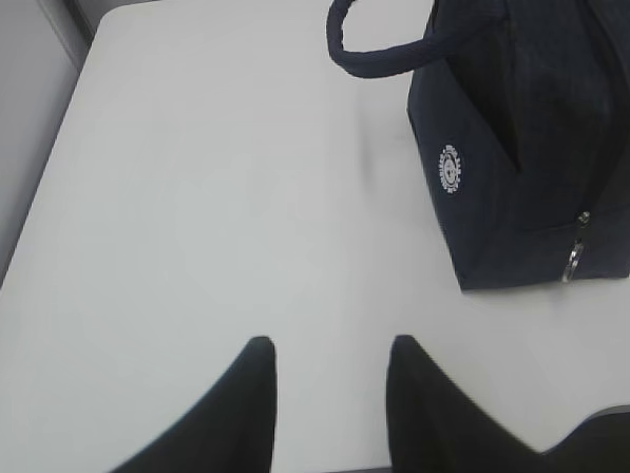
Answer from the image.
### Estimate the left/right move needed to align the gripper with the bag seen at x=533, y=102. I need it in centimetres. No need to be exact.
11 centimetres to the right

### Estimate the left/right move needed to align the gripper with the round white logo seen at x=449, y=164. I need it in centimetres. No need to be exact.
9 centimetres to the right

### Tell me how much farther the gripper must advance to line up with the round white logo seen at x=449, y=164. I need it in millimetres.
277 millimetres

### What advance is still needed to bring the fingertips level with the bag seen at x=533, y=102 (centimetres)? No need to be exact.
18 centimetres

